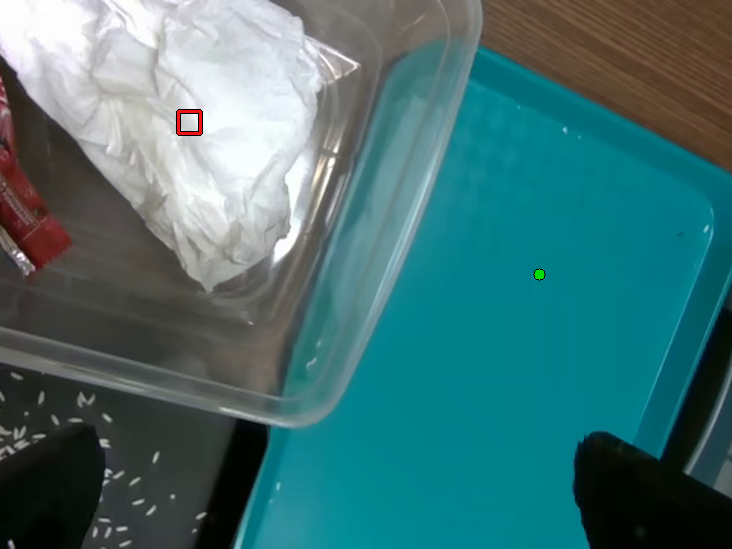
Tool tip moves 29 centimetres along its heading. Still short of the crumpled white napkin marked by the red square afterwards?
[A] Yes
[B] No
B
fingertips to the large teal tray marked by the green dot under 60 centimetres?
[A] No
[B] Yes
B
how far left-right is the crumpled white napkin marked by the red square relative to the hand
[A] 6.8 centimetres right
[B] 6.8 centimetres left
B
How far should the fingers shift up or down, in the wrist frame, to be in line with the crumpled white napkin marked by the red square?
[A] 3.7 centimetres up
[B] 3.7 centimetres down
A
